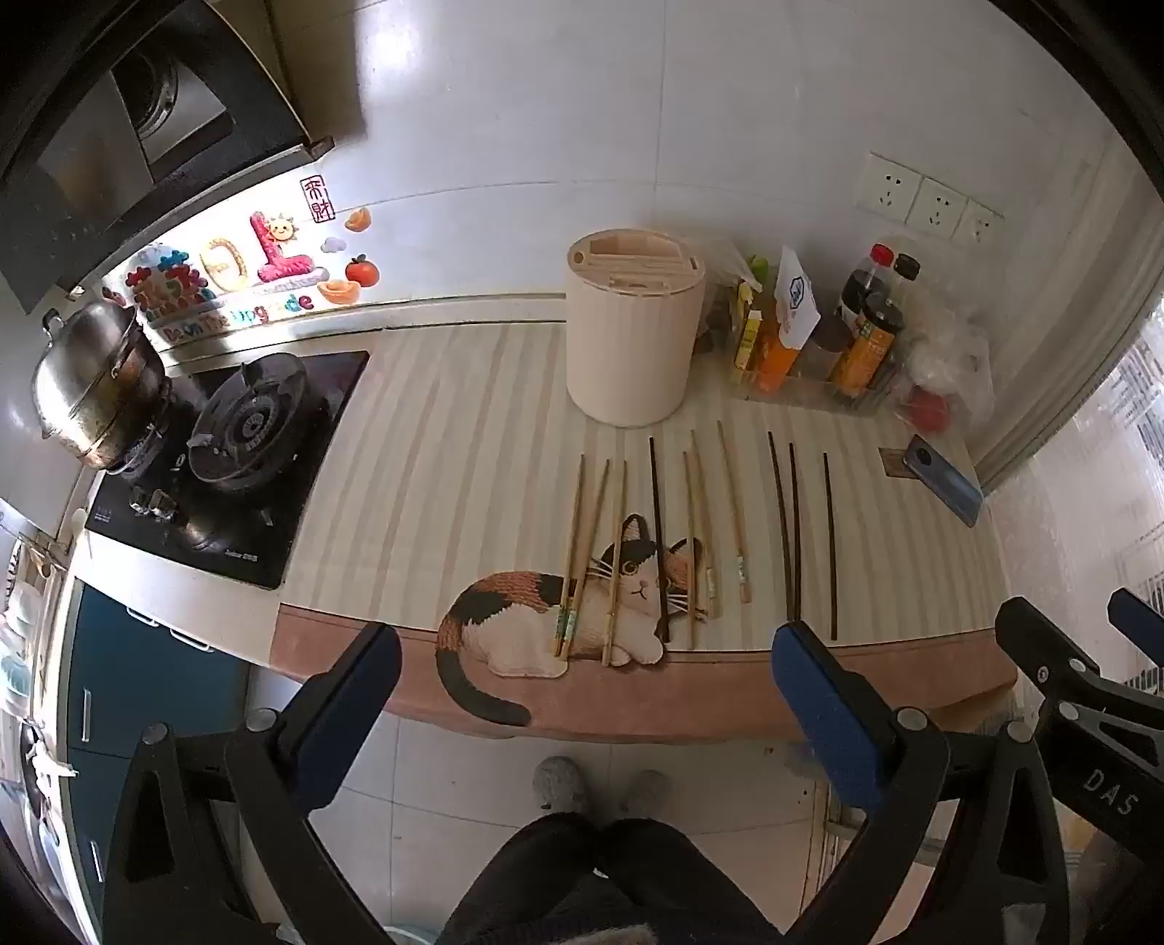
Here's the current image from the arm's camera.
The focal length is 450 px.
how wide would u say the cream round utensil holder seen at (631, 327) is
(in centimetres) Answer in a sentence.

Measured across, the cream round utensil holder seen at (631, 327) comes to 15.9 cm.

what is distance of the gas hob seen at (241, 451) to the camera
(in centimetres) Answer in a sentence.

Seen from the camera, the gas hob seen at (241, 451) lies at a depth of 57.5 cm.

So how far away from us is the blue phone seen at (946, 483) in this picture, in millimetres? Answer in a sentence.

In camera coordinates, the blue phone seen at (946, 483) has a depth of 551 mm.

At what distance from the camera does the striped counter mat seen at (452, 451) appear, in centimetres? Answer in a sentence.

The camera sees the striped counter mat seen at (452, 451) at a depth of 60.1 cm.

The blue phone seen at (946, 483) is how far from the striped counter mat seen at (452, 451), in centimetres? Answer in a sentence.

The estimated distance from the blue phone seen at (946, 483) to the striped counter mat seen at (452, 451) is 78.1 cm.

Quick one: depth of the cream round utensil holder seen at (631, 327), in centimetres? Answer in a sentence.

In this image, the depth of the cream round utensil holder seen at (631, 327) is roughly 46.5 cm.

